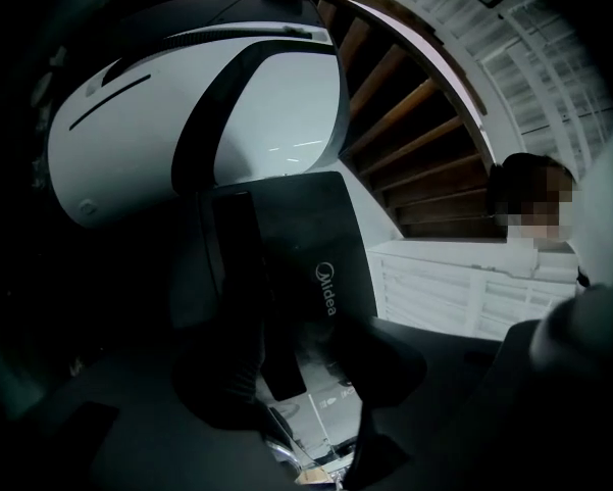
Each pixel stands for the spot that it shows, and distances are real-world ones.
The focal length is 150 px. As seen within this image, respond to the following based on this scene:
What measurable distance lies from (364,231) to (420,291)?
143.9 cm

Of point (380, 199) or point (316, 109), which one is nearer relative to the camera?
point (316, 109)

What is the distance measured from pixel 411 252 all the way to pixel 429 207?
2.193 ft

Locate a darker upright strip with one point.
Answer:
(243, 276)

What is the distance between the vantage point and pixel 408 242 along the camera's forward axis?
1.878m

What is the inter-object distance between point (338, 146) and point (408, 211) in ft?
5.901

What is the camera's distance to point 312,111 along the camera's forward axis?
0.297 meters

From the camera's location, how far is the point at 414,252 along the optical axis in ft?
5.983

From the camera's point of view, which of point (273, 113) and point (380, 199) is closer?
point (273, 113)

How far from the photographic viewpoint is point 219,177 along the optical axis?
323mm

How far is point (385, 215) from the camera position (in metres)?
1.989

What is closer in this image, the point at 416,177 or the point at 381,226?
the point at 416,177

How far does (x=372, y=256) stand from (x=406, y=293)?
90.7 centimetres

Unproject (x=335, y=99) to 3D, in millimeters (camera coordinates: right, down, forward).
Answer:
(75, -362, 291)

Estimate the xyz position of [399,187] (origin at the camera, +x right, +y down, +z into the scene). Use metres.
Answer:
(1.099, -0.672, 1.600)

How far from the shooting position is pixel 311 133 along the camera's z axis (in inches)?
13.25

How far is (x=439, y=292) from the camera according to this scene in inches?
71.56

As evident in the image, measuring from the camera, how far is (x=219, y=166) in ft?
0.968
